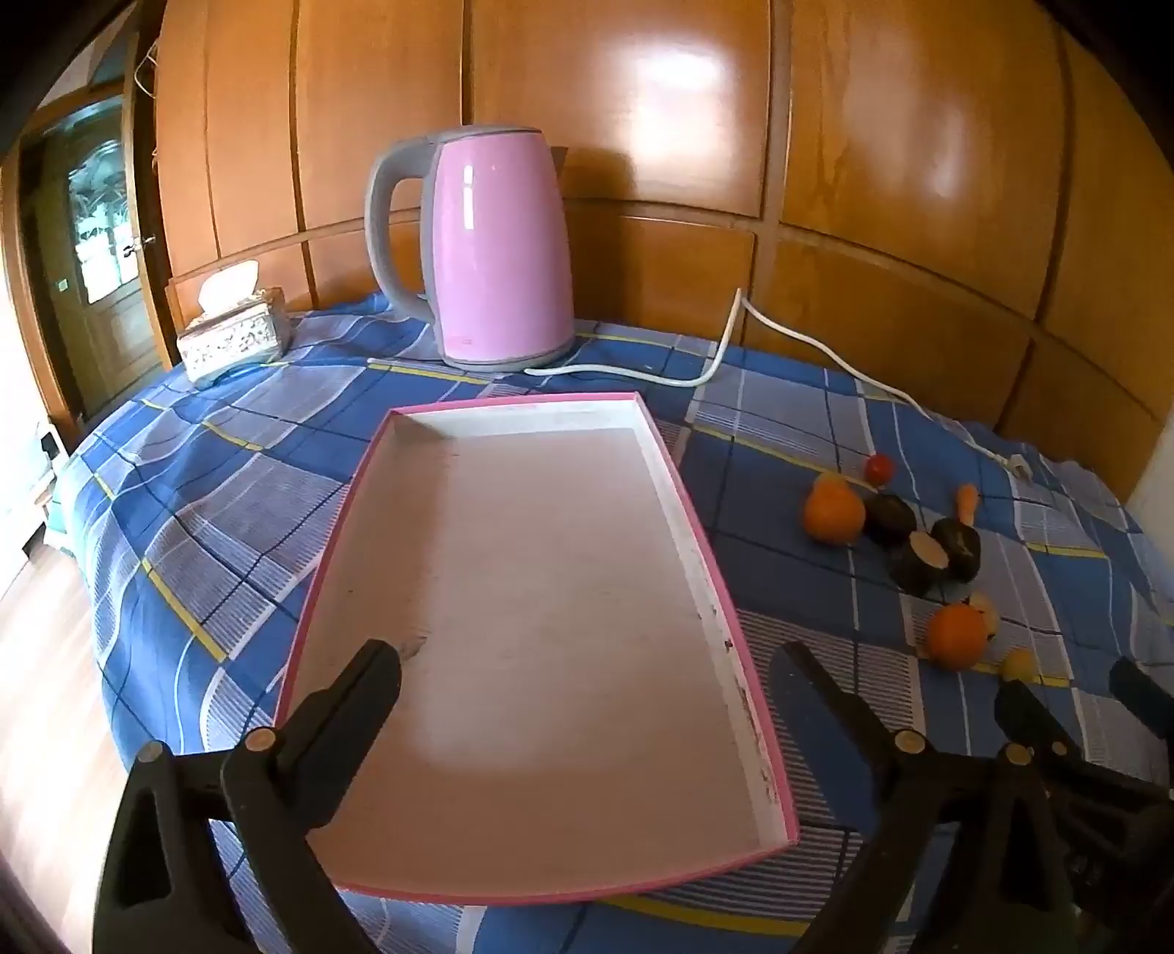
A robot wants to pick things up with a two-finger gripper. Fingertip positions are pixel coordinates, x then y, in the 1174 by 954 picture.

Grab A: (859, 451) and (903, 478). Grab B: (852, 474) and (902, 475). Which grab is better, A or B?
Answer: B

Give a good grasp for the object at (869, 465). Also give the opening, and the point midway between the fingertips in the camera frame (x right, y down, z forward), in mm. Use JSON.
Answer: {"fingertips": [[853, 460], [900, 487]], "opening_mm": 47, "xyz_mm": [243, -31, 315]}

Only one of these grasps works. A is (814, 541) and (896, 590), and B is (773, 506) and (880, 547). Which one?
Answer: B

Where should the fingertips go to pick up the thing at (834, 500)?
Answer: [[789, 503], [868, 548]]

